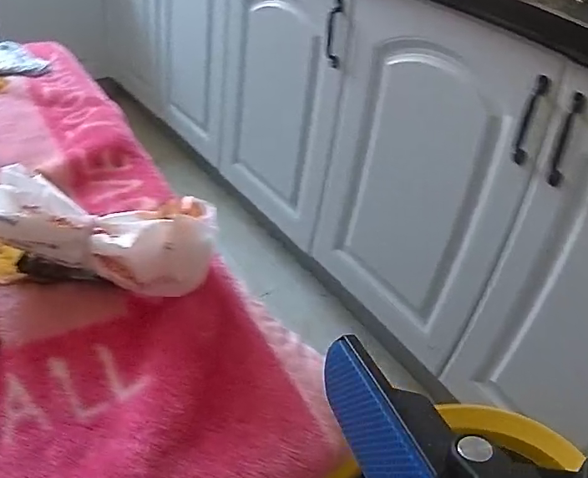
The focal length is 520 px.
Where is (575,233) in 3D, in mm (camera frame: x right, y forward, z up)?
(391, 624, 1)

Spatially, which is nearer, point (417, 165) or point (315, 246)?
point (417, 165)

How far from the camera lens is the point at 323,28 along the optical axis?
89.7 centimetres

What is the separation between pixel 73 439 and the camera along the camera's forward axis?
0.24 m

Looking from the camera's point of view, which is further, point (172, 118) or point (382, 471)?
point (172, 118)

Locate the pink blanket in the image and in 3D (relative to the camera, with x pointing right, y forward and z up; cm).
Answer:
(120, 461), at (-8.1, 23.2, -11.5)

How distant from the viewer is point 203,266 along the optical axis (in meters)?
0.32

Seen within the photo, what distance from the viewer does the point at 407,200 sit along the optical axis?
2.862ft

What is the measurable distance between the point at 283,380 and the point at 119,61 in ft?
5.65

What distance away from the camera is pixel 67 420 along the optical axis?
0.25m

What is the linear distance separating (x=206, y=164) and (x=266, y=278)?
523 millimetres

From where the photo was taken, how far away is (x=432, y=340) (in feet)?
2.98

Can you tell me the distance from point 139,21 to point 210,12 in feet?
1.50

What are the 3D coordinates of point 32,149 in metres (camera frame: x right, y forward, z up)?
(-0.261, 0.464, 0.091)

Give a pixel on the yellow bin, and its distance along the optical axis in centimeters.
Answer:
(520, 436), 35.2 centimeters

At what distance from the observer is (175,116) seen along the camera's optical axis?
4.919ft

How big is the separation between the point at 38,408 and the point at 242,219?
3.743ft

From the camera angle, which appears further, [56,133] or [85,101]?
[85,101]

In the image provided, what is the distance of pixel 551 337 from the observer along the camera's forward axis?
2.267ft
